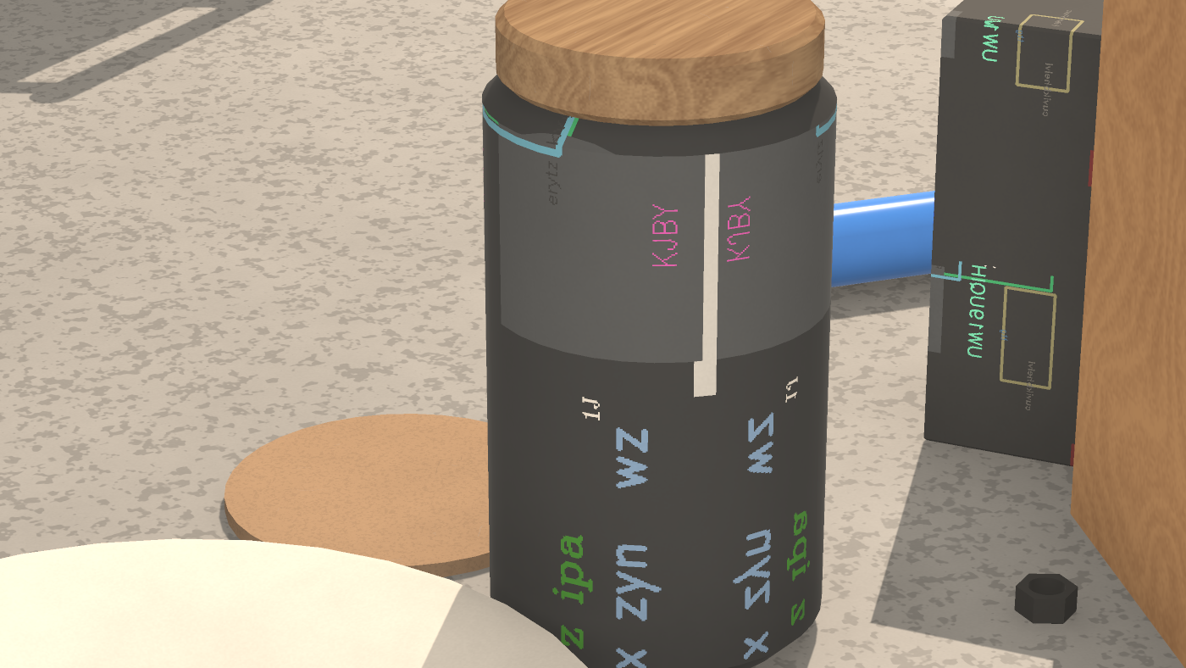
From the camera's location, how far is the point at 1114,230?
756mm

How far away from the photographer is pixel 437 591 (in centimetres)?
73.3

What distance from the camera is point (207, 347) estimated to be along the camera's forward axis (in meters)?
0.903

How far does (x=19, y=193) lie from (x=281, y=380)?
0.580ft

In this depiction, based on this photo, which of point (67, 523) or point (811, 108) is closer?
point (811, 108)

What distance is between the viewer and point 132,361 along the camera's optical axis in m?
0.894

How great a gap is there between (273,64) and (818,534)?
0.461m

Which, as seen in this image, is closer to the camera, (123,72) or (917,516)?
(917,516)

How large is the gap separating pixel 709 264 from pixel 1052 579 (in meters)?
0.138

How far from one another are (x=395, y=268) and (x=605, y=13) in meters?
0.277

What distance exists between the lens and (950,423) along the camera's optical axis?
2.754 ft

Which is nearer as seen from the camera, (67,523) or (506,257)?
(506,257)

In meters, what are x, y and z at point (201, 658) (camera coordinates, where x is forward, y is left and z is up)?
(0.724, 0.090, -0.074)

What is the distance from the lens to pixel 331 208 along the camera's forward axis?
3.298 ft

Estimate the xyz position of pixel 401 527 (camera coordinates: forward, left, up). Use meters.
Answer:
(0.789, 0.048, -0.048)

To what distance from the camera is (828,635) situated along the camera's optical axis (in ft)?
2.447

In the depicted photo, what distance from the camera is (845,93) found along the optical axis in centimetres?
110.7
